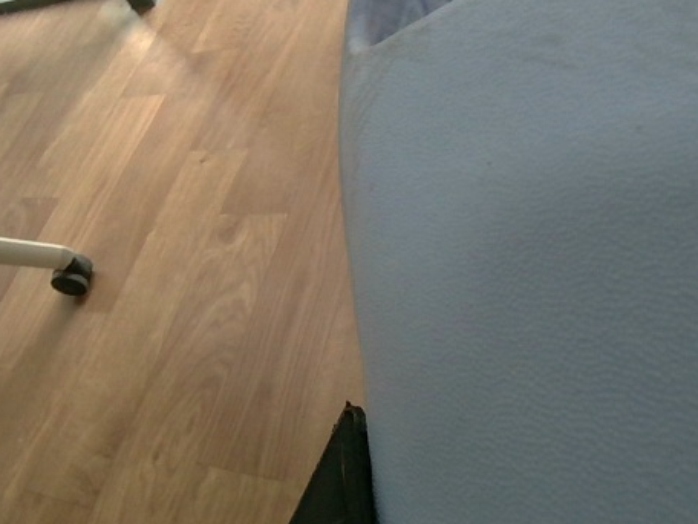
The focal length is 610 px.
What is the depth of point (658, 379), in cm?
6.7
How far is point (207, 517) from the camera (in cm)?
60.5
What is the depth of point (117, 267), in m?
0.85
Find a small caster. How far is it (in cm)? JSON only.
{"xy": [71, 281], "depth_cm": 83.2}
